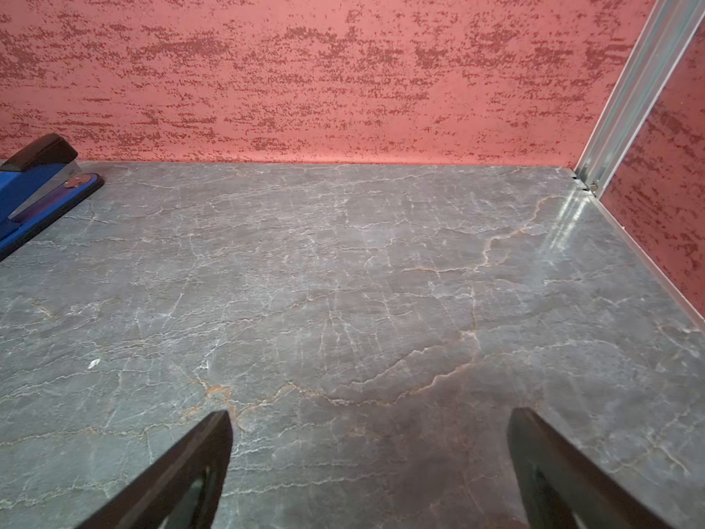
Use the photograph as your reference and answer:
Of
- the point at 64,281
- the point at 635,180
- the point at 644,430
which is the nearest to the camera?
the point at 644,430

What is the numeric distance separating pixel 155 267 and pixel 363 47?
0.317 meters

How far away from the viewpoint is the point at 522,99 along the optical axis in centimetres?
36.8

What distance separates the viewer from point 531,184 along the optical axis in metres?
0.356

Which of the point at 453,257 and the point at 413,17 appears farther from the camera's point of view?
the point at 413,17

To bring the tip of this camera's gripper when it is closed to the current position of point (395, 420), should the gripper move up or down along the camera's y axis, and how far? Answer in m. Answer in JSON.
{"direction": "down", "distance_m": 0.041}

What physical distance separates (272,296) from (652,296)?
1.046ft

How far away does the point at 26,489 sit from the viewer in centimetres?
17.0

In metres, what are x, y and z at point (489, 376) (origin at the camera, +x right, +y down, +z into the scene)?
(0.094, 0.071, 0.200)

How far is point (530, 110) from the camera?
1.234 ft

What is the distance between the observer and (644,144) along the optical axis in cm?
34.1

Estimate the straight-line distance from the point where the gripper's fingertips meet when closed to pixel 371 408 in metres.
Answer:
0.100

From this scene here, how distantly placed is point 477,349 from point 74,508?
249mm

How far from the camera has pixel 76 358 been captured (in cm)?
22.0

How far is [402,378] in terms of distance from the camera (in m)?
0.201

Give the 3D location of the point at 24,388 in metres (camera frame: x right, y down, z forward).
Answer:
(-0.218, 0.077, 0.208)

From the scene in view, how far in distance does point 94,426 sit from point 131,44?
1.305ft

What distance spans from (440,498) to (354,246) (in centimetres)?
19.3

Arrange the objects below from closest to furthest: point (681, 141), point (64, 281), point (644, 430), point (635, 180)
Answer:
point (644, 430)
point (64, 281)
point (681, 141)
point (635, 180)

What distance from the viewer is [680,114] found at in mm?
299

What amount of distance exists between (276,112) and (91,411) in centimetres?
35.3

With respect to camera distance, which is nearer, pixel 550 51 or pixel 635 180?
pixel 550 51

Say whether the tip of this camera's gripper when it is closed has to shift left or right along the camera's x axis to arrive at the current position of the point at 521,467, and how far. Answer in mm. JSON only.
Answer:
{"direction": "right", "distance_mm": 46}

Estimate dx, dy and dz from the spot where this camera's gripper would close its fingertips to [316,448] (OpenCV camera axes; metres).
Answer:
(-0.026, 0.051, 0.080)

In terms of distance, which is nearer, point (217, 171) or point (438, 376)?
point (438, 376)

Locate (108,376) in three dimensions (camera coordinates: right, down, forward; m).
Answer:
(-0.165, 0.071, 0.210)

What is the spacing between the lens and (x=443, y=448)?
173 mm
